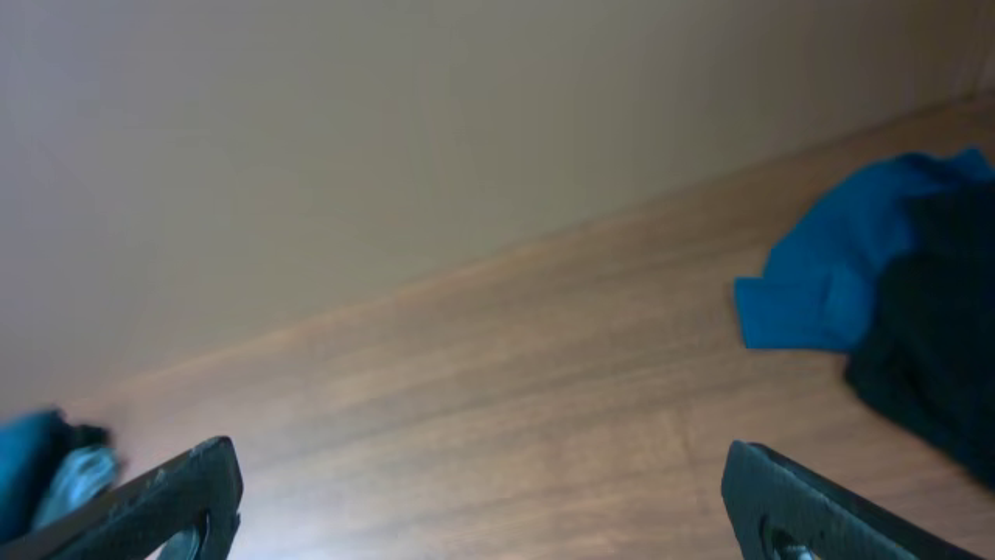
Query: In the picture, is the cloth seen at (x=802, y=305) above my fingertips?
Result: Yes.
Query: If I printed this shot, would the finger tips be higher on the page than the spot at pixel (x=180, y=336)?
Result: No.
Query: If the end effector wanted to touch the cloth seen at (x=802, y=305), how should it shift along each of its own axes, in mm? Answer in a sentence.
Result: Move 269 mm right, 132 mm down and 319 mm forward.
